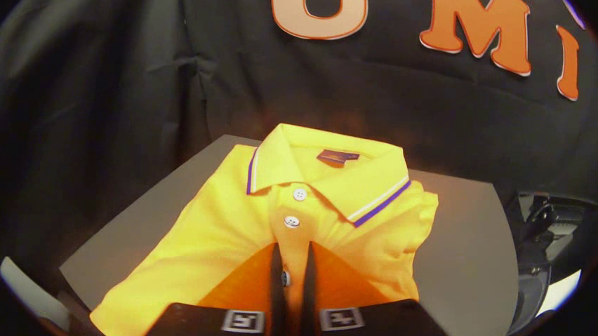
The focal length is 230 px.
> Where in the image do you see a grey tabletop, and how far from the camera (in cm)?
x=462, y=261, 15 cm
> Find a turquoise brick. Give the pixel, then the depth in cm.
I'd need a view that shows the turquoise brick, and this one doesn't.
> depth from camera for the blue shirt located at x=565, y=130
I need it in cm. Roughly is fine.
I can't spot any blue shirt.
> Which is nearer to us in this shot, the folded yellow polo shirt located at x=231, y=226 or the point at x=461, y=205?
The folded yellow polo shirt located at x=231, y=226.
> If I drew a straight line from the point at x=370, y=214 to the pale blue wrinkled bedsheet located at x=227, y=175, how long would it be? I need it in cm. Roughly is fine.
This photo doesn't show any pale blue wrinkled bedsheet.
